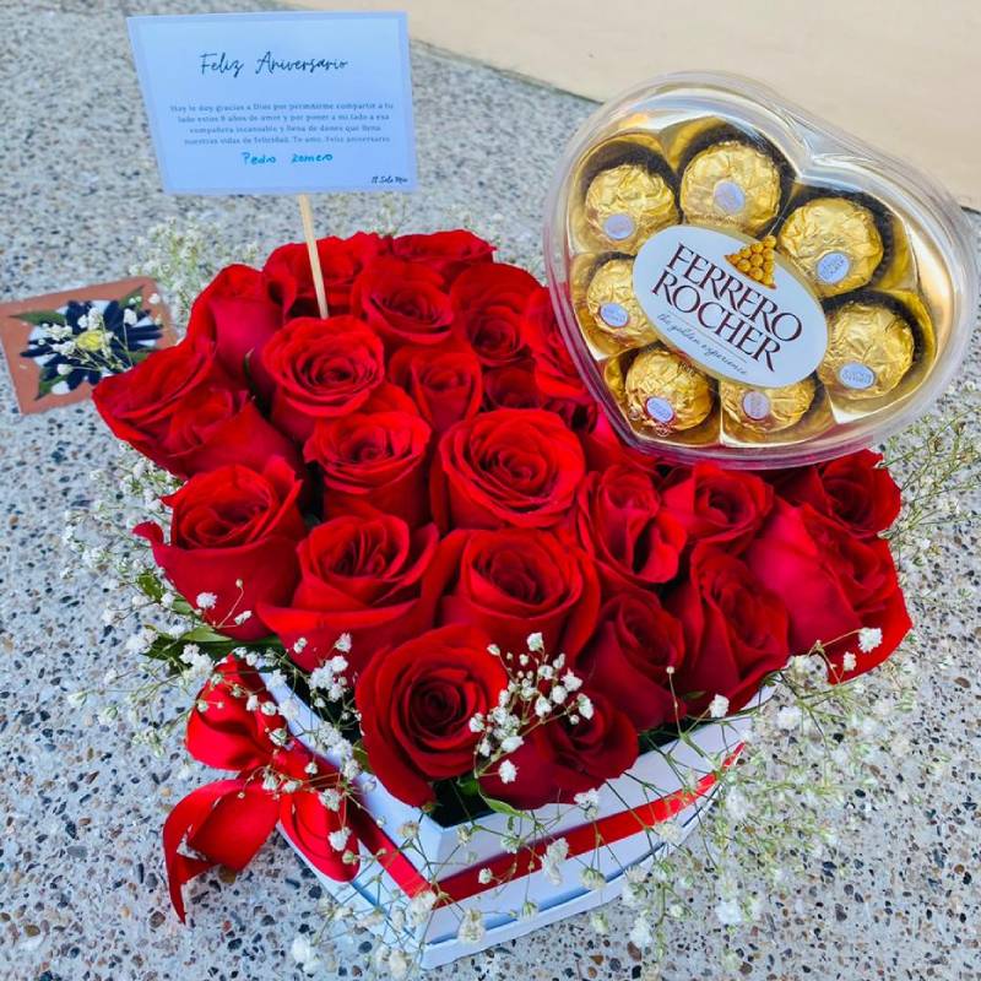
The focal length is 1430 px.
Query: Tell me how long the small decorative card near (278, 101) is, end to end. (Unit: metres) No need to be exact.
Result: I make the small decorative card near (278, 101) about 0.10 metres.
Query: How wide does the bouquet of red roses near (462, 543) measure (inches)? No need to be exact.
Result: Approximately 11 inches.
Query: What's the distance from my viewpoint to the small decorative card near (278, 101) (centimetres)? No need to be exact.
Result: Roughly 51 centimetres.
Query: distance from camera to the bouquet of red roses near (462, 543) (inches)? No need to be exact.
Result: 19 inches.
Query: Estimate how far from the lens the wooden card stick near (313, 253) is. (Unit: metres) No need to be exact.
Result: Looks like 0.55 metres.
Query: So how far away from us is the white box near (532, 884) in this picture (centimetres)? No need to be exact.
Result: The white box near (532, 884) sits about 55 centimetres away.
